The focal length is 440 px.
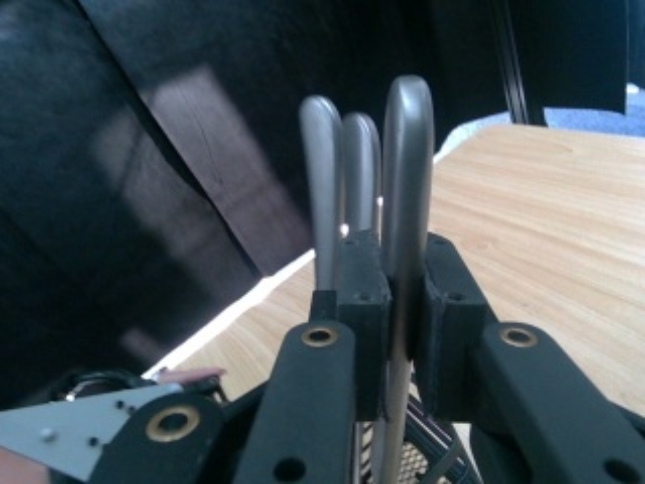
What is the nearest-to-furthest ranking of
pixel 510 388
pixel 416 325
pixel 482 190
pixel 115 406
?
pixel 510 388, pixel 416 325, pixel 115 406, pixel 482 190

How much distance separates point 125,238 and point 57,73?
15.24 inches

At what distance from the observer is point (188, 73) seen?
3.460ft

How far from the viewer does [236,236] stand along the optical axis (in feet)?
4.136

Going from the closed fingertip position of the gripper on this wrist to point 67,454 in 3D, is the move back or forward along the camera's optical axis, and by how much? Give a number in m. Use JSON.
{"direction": "forward", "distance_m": 0.116}

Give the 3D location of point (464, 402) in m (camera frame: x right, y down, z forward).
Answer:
(0.026, 0.030, 0.080)

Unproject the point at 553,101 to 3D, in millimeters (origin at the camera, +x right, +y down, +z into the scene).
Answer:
(740, -449, 1347)

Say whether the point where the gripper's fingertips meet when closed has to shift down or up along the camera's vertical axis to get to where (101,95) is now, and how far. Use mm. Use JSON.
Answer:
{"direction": "up", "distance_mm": 328}

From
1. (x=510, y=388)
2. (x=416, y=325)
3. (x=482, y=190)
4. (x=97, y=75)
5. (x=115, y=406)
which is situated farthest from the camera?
(x=97, y=75)

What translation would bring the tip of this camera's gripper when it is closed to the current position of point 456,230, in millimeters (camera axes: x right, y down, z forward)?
(118, -18, 321)

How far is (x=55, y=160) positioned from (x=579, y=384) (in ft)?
3.717

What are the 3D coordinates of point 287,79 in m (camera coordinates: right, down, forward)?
(-0.090, -0.426, 1.156)

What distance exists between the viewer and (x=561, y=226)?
0.373 metres

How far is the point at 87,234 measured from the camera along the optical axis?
106.7 cm

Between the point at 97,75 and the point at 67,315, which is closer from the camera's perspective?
the point at 97,75

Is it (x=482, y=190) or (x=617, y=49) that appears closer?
(x=482, y=190)

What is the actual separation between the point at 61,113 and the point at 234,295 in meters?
0.631

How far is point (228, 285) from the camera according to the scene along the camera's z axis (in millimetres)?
1298

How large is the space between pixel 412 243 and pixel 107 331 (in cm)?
123.6

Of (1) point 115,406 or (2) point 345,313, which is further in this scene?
(1) point 115,406

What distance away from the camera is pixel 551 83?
1.315m

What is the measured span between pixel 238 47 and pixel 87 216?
0.537 m

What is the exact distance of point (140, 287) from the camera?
1169mm

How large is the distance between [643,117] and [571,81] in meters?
0.432

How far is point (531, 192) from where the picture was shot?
0.427 meters

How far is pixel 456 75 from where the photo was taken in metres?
1.430

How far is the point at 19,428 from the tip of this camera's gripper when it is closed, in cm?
21.7
